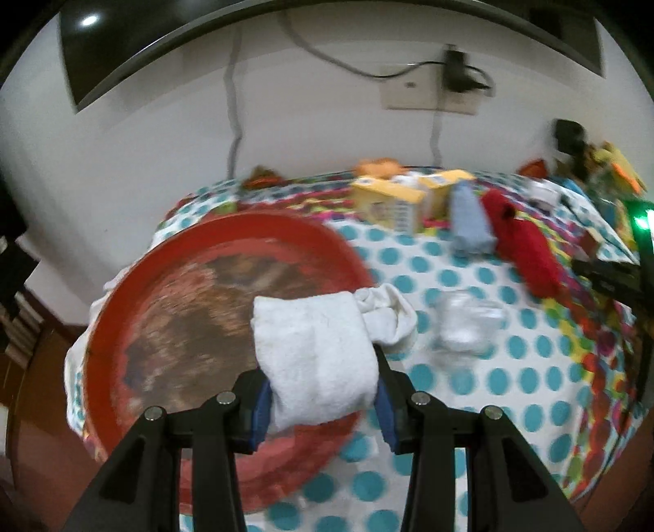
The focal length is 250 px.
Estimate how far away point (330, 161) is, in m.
0.415
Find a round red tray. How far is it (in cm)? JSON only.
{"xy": [171, 340], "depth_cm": 23.3}
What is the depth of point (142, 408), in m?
0.180
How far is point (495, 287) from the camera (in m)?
0.221
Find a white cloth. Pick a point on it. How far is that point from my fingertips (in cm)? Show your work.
Where the fingertips would meet: at (322, 347), depth ~ 13.1 cm
White cloth: at (314, 350), depth ~ 9.6 cm
Ahead = object depth - fingertip depth = 9.6 - 13.1 = -3.5 cm
Right of the fingertips ~ -0.3 cm
Down from the fingertips ~ -0.8 cm
Distance = sqrt(ahead**2 + right**2 + down**2) = sqrt((-3.5)**2 + (-0.3)**2 + (-0.8)**2) = 3.6 cm
